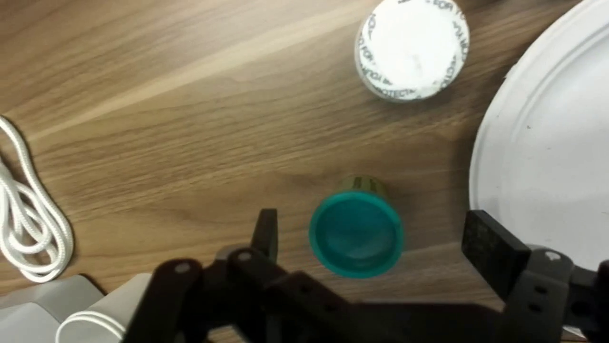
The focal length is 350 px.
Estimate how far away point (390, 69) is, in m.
0.132
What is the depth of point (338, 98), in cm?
22.1
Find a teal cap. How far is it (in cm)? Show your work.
Pixel: (356, 230)
Edges: (309, 234), (403, 234)
Span in pixels = 403 - 309 = 94 px
True span ≈ 5.1 cm
Depth = focal length * true span / span in pixels = 350 * 5.1 / 94 = 19.0 cm
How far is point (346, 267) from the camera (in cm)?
19.9
